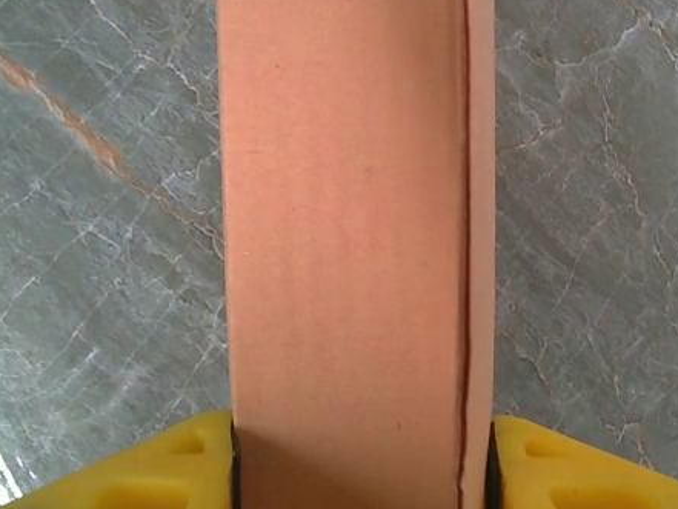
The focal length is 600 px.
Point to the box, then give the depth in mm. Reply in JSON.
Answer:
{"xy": [343, 197], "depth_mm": 84}

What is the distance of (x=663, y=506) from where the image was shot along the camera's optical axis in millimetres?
64

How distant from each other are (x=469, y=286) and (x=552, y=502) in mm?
28

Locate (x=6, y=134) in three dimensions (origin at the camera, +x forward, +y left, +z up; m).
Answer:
(0.173, 0.094, 0.034)

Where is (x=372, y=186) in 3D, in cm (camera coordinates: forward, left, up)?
(8.3, -0.5, 0.9)

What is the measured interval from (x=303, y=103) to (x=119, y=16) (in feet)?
0.399

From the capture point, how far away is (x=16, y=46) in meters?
0.173

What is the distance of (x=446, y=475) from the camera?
8.1 cm

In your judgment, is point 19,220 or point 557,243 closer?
point 19,220

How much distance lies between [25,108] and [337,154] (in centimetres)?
13.0

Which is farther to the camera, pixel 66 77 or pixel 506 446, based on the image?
pixel 66 77

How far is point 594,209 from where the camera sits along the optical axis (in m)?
0.207

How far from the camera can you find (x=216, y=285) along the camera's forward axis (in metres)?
0.185

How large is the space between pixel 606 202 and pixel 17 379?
19.6 centimetres

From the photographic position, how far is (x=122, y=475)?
0.244 ft

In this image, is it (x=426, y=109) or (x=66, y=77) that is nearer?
(x=426, y=109)

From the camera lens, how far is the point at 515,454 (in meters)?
0.078

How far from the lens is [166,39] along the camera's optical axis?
181 millimetres
